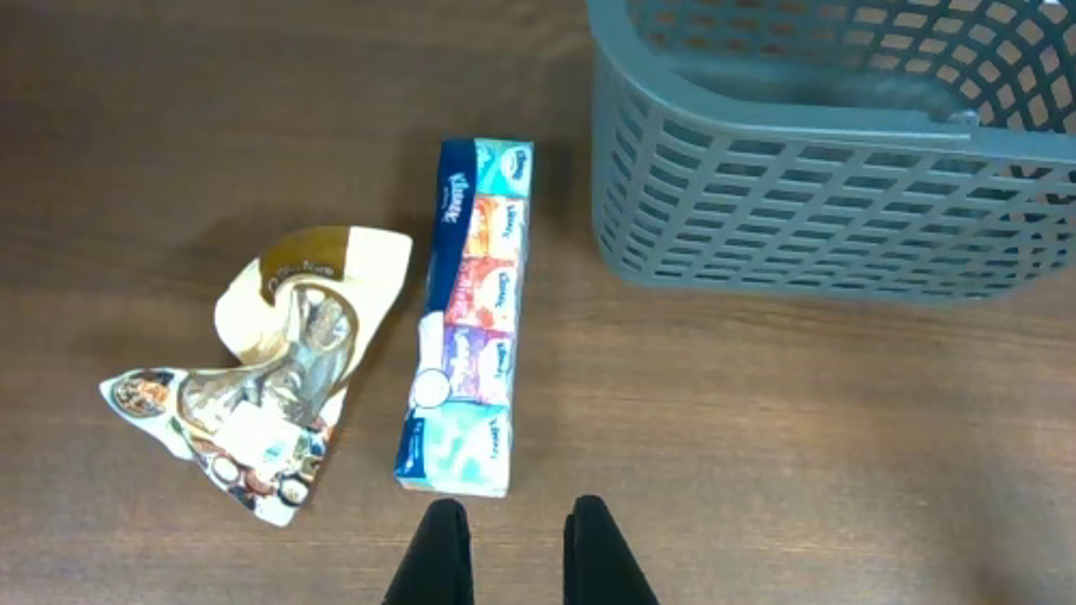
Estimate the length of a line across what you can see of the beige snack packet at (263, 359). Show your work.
Actual span ≈ 19.0 cm
Edges: (190, 459), (360, 228)
Apparent span = sqrt((360 - 190)^2 + (459 - 228)^2) = 287 px
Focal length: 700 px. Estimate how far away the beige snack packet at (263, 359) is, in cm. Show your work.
Distance = focal length * actual span / apparent span = 700 * 19.0 / 287 = 46.3 cm
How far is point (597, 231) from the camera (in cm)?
55.8
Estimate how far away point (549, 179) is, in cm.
60.8
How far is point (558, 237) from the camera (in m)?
0.585
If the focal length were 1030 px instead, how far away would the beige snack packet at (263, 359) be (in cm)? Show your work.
Distance = focal length * actual span / apparent span = 1030 * 19.0 / 287 = 68.2 cm
